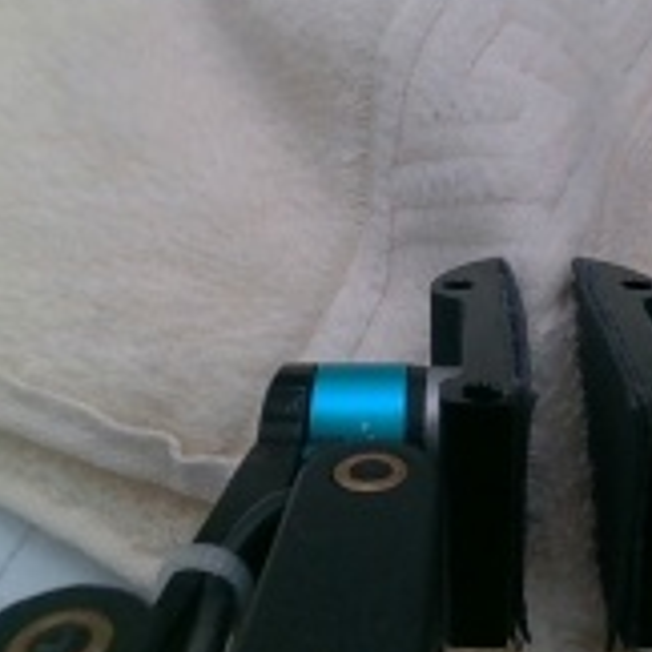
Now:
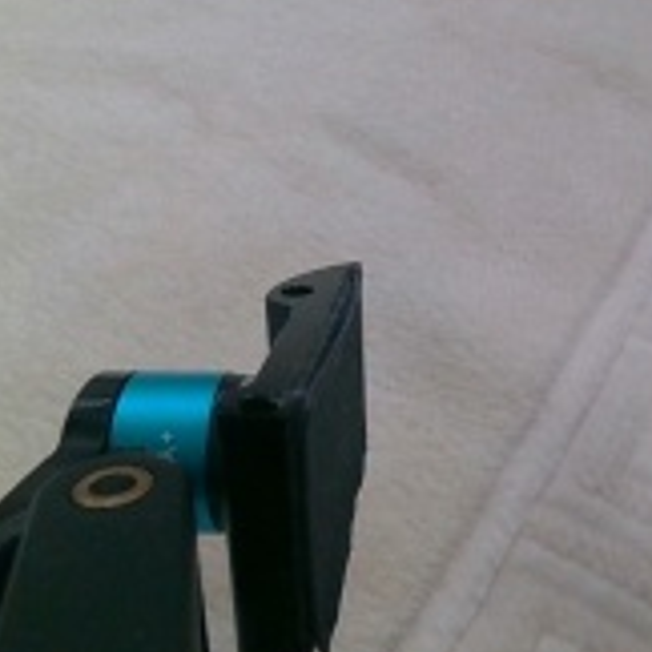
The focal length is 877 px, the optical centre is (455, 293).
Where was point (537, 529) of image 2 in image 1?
hidden
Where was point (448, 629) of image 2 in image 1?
hidden
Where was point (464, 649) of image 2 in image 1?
hidden
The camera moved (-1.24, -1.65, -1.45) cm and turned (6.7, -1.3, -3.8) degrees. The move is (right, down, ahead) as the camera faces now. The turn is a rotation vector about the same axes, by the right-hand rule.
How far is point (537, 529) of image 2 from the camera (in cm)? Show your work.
In image 1: hidden, so can't triangulate
Estimated depth ≈ 15.6 cm
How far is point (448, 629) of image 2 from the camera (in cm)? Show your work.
In image 1: hidden, so can't triangulate
Estimated depth ≈ 14.4 cm
